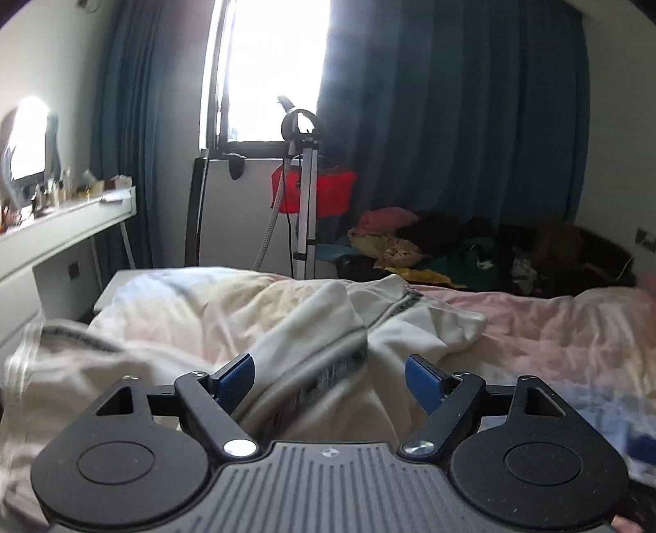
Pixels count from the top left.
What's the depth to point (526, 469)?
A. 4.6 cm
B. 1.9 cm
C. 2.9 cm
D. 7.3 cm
A.
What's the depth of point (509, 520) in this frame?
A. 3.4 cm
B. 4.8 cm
A.
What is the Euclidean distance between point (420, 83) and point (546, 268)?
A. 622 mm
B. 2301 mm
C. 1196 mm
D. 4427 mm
C.
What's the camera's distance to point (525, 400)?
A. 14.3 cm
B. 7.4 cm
B.
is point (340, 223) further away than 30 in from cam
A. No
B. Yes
B.
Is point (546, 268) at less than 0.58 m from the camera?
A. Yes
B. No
B.
